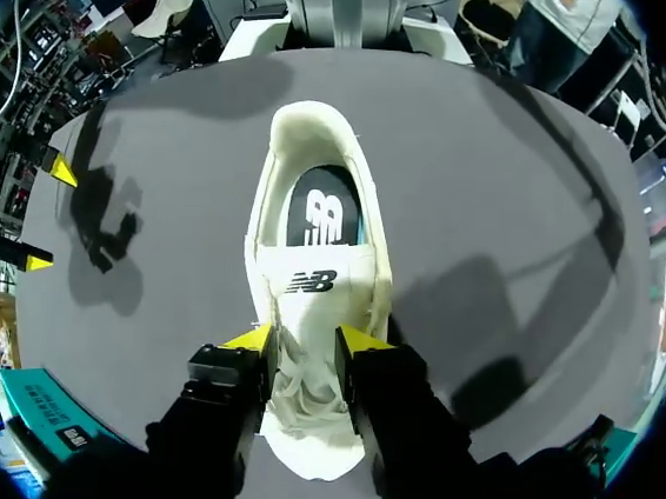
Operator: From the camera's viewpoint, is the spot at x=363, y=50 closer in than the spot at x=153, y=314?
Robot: no
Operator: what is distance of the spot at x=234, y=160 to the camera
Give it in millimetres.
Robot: 247
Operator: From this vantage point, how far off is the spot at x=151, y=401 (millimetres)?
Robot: 198
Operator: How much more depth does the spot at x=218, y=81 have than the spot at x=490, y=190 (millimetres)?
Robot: 41
